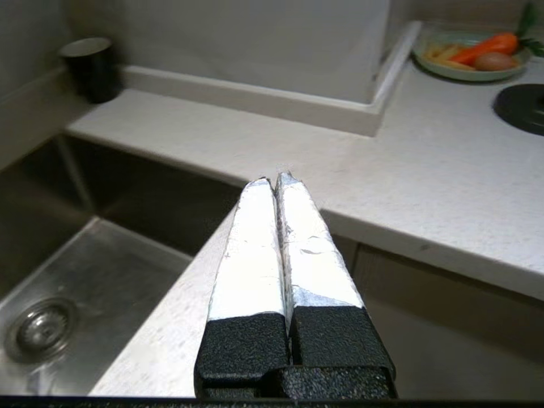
Question: whats closer to the camera point (162, 116) or point (461, 315)
Answer: point (461, 315)

Question: How far back from point (375, 76) is point (127, 302) along the optical axis, in cm? Number only.
Answer: 8.3

Question: Given point (328, 105) and point (162, 95), return the one closer to the camera.
Answer: point (328, 105)

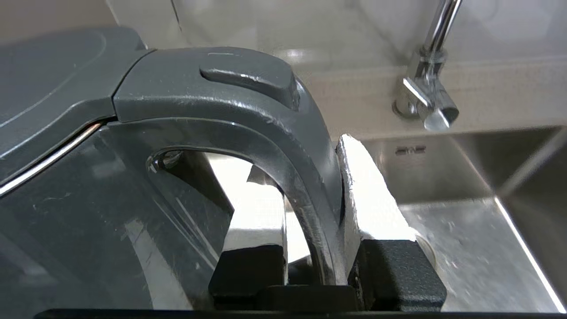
Question: whats closer to the camera point (283, 17) or point (348, 108)
Answer: point (283, 17)

Question: Given point (530, 181) and point (320, 36), return the one closer to the camera.
Answer: point (320, 36)

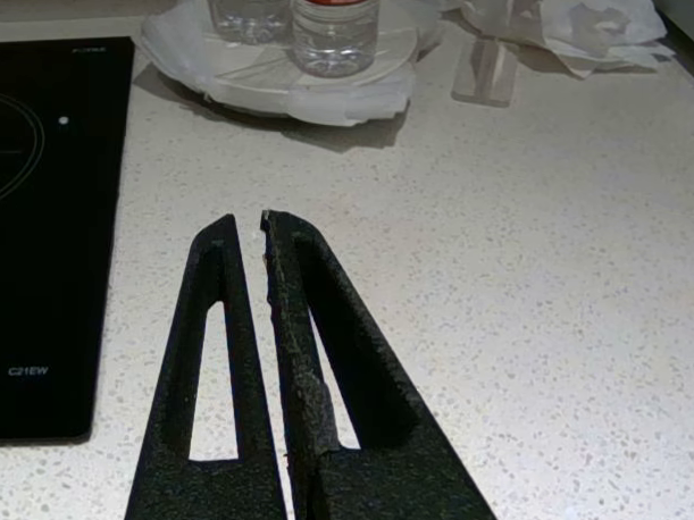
Question: whats closer to the camera point (32, 103) or point (449, 40)
Answer: point (32, 103)

Question: Given point (686, 192) and point (8, 453), return the one closer to the camera.
Answer: point (8, 453)

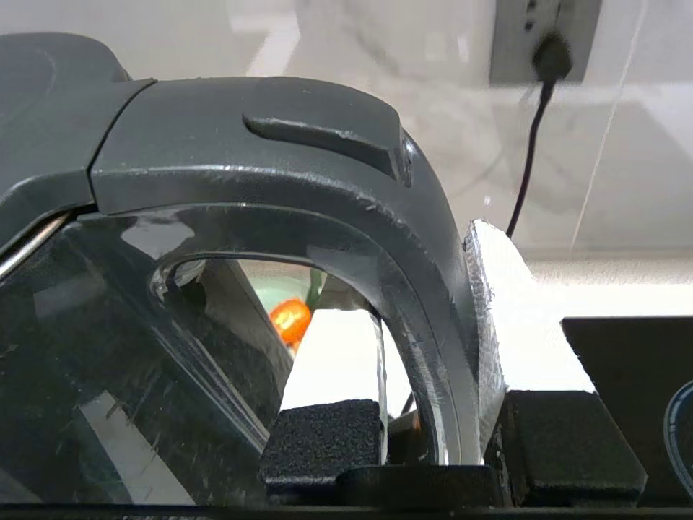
Question: whats closer to the camera point (635, 313) or point (468, 35)
Answer: point (468, 35)

Question: Given point (510, 25) and point (509, 295), return the one closer to the camera.
Answer: point (509, 295)

